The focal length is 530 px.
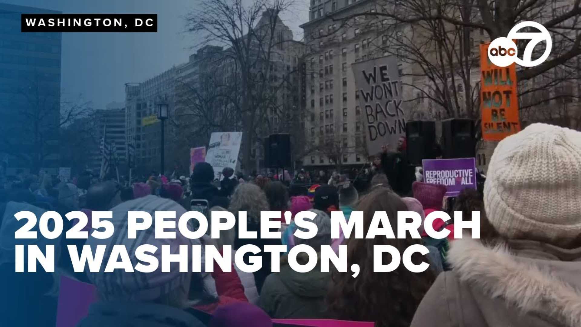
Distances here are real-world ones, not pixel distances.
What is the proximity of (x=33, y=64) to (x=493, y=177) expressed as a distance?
19.4 ft

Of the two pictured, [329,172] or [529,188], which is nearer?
[529,188]

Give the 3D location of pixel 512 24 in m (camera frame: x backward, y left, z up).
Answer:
(-10.35, -4.34, 2.71)

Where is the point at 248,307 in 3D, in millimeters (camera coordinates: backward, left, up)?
(-2002, 157, -542)

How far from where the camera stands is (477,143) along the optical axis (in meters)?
19.6

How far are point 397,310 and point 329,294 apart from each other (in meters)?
0.37

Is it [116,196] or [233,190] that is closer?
[116,196]

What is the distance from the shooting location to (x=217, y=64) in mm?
27000

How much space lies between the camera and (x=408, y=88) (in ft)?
156

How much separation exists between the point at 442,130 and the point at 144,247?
809 cm

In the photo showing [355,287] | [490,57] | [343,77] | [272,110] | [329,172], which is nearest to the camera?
[355,287]

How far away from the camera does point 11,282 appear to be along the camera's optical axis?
3764 mm

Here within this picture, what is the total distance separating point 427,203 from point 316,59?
46336 mm

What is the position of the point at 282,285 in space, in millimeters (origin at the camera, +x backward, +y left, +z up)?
(-3068, 48, -705)

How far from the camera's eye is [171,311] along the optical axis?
1840mm

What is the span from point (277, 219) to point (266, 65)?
76.0 ft

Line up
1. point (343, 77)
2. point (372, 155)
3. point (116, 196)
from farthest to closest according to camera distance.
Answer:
point (343, 77)
point (372, 155)
point (116, 196)

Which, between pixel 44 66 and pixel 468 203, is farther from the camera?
pixel 44 66

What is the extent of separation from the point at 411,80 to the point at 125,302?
41.2 metres

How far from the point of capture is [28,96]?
6816 millimetres

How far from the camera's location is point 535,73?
10023mm

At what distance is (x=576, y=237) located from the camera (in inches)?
59.4

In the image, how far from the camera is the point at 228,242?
14.0ft
